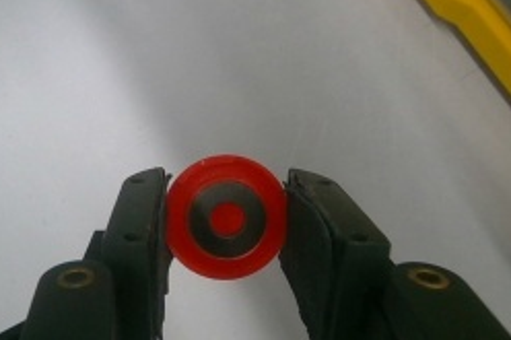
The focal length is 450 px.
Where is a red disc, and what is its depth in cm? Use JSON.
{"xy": [225, 170], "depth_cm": 8.8}
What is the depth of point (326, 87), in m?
0.214
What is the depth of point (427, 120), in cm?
20.8
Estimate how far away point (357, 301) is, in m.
0.072
